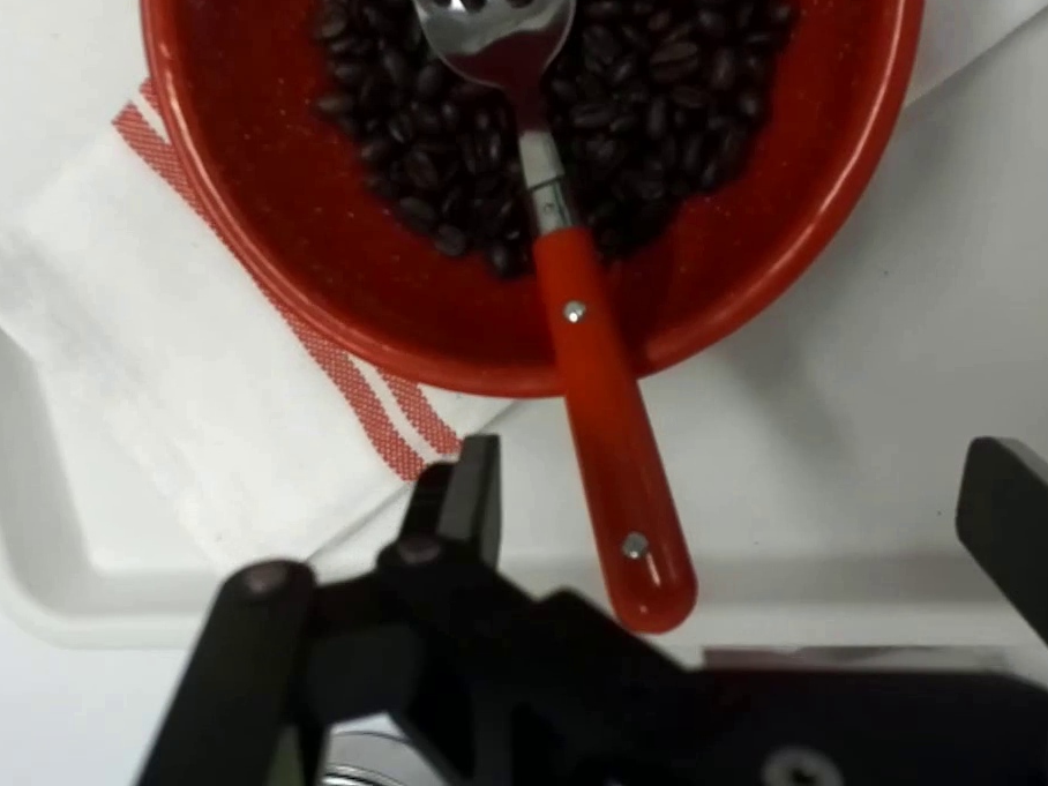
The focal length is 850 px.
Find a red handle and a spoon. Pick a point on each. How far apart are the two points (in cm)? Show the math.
Red handle: pixel (626, 484), depth ≈ 17.1 cm
Spoon: pixel (498, 39), depth ≈ 21.7 cm
Gap across the image ≈ 11.2 cm
Depth gap = 21.7 − 17.1 = 4.6 cm
Total distance = √(gap across the image² + depth gap²) = √(11.2² + 4.6²) = 12.1 cm
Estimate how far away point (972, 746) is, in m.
0.086
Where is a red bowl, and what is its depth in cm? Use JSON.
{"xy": [446, 326], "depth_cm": 21.5}
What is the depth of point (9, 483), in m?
0.303
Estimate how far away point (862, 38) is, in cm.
17.1
